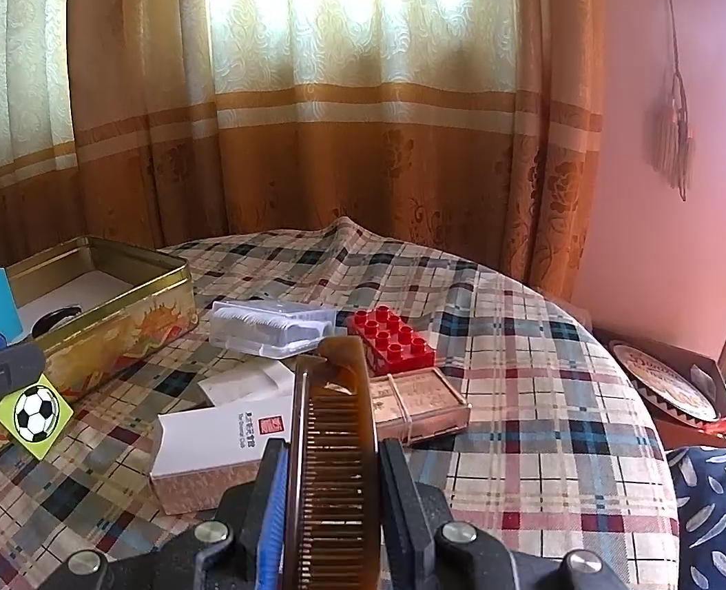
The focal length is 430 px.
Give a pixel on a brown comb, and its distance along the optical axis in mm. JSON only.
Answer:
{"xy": [335, 502], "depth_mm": 96}

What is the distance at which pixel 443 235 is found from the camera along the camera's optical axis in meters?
0.72

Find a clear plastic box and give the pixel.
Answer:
[272, 327]

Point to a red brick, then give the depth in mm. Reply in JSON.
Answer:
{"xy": [392, 338], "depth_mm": 260}

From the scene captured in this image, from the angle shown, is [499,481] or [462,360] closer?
[499,481]

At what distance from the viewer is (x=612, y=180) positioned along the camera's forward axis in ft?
2.17

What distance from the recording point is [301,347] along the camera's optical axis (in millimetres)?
237

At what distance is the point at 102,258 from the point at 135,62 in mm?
531

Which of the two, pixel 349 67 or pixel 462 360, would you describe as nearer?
pixel 462 360

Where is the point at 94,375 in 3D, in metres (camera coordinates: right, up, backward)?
(-0.176, -0.049, -0.233)

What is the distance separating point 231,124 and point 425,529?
734 millimetres

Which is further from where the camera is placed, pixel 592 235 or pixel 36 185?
pixel 36 185

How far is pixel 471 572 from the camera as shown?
0.197ft

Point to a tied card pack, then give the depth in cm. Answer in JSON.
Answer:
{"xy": [415, 402], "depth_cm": 20.4}

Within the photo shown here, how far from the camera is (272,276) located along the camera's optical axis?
1.288 feet

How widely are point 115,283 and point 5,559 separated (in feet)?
0.97

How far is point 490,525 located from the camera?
146 millimetres

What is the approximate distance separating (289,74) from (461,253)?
43.5 centimetres

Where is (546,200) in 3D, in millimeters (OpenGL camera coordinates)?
(269, 143, -572)

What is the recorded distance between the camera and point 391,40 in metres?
0.56

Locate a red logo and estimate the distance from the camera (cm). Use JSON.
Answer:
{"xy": [271, 426], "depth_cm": 17.8}

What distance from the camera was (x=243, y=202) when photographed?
73.2cm
